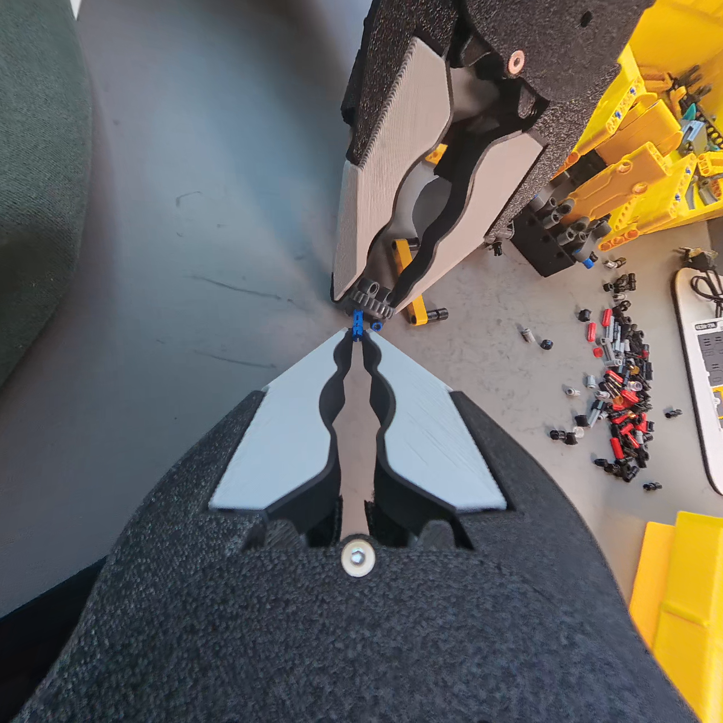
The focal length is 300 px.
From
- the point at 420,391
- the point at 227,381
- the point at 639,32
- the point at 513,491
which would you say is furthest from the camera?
the point at 639,32

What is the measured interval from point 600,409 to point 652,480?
3.43 inches

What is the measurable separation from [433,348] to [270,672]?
0.561ft

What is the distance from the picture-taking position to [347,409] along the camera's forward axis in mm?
167

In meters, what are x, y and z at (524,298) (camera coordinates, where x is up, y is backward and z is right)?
(0.048, -0.229, 0.123)

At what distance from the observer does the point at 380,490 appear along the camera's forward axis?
0.255 feet

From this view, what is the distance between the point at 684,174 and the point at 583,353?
0.127 metres

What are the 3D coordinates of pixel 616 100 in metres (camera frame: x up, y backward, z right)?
(0.159, -0.185, 0.155)

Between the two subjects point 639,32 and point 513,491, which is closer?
point 513,491

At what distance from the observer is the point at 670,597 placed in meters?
0.193

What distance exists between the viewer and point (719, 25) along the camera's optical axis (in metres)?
0.322

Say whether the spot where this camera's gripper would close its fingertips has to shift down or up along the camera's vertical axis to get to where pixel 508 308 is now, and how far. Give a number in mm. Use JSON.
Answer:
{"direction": "up", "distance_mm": 24}

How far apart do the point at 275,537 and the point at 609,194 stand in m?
0.255

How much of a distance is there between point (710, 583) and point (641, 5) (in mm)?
290

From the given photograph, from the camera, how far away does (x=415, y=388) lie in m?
0.096

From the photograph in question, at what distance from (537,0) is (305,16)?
173 mm

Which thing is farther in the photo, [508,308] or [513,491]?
[508,308]

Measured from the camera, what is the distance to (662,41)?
1.035 ft

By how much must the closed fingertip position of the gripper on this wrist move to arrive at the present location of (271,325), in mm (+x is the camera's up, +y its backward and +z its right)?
(4, -6, -47)

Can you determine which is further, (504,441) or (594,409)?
(594,409)

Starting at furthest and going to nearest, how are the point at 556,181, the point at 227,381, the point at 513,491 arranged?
the point at 556,181 > the point at 227,381 > the point at 513,491

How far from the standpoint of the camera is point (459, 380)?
197 millimetres

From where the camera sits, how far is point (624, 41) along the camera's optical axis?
0.106m

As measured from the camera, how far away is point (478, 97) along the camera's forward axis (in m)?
0.128

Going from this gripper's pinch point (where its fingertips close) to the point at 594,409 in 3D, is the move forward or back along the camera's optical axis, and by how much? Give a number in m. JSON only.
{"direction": "forward", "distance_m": 0.081}

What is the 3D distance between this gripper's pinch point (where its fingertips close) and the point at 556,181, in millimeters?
178

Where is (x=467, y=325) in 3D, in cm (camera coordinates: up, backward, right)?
(2.5, -20.6, 7.2)
